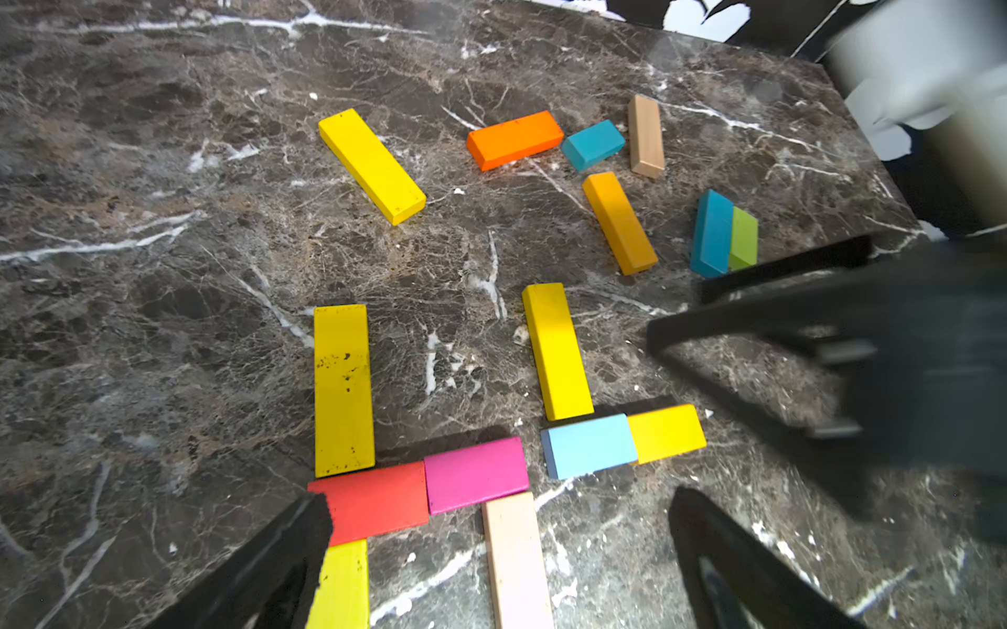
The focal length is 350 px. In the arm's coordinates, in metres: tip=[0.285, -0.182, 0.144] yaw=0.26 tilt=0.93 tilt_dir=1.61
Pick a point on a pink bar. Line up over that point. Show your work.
Pink bar: pixel (473, 475)
Where the gripper would land: (436, 490)
Error right in the image: about 0.021 m
Error up in the image: about 0.007 m
Image right, in the arm's axes = (cos(yaw), sin(yaw)) = (cos(0.26), sin(0.26)) = (0.966, 0.257)
Image up, in the arm's axes = (-sin(yaw), cos(yaw)) = (-0.257, 0.966)
Move = error right * image right + error up * image up = 0.021 * (0.966, 0.257) + 0.007 * (-0.257, 0.966) = (0.018, 0.012) m
Target = tip + move = (0.285, -0.182) + (0.018, 0.012) = (0.303, -0.170) m
Length of the move = sqrt(0.018^2 + 0.012^2) = 0.022 m
Lined up before the move (within 0.02 m)? 0.022 >= 0.02, so no
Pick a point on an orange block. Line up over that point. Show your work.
Orange block: pixel (498, 145)
Where the gripper would land: (436, 490)
Error right in the image: about 0.036 m
Error up in the image: about 0.248 m
Image right, in the arm's axes = (cos(yaw), sin(yaw)) = (cos(0.26), sin(0.26)) = (0.966, 0.257)
Image up, in the arm's axes = (-sin(yaw), cos(yaw)) = (-0.257, 0.966)
Move = error right * image right + error up * image up = 0.036 * (0.966, 0.257) + 0.248 * (-0.257, 0.966) = (-0.029, 0.249) m
Target = tip + move = (0.285, -0.182) + (-0.029, 0.249) = (0.256, 0.067) m
Length of the move = sqrt((-0.029)^2 + 0.249^2) = 0.251 m
Lined up before the move (within 0.02 m)? 0.251 >= 0.02, so no
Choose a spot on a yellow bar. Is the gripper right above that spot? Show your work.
Yellow bar: pixel (344, 420)
Where the gripper would land: (436, 490)
Error right in the image: about -0.053 m
Error up in the image: about 0.034 m
Image right, in the arm's axes = (cos(yaw), sin(yaw)) = (cos(0.26), sin(0.26)) = (0.966, 0.257)
Image up, in the arm's axes = (-sin(yaw), cos(yaw)) = (-0.257, 0.966)
Move = error right * image right + error up * image up = -0.053 * (0.966, 0.257) + 0.034 * (-0.257, 0.966) = (-0.060, 0.019) m
Target = tip + move = (0.285, -0.182) + (-0.060, 0.019) = (0.225, -0.163) m
Length of the move = sqrt((-0.060)^2 + 0.019^2) = 0.063 m
Lined up (within 0.02 m)? 0.063 >= 0.02, so no
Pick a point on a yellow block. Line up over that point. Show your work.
Yellow block: pixel (386, 182)
Where the gripper would land: (436, 490)
Error right in the image: about -0.049 m
Error up in the image: about 0.190 m
Image right, in the arm's axes = (cos(yaw), sin(yaw)) = (cos(0.26), sin(0.26)) = (0.966, 0.257)
Image up, in the arm's axes = (-sin(yaw), cos(yaw)) = (-0.257, 0.966)
Move = error right * image right + error up * image up = -0.049 * (0.966, 0.257) + 0.190 * (-0.257, 0.966) = (-0.096, 0.171) m
Target = tip + move = (0.285, -0.182) + (-0.096, 0.171) = (0.189, -0.011) m
Length of the move = sqrt((-0.096)^2 + 0.171^2) = 0.196 m
Lined up before the move (within 0.02 m)? 0.196 >= 0.02, so no
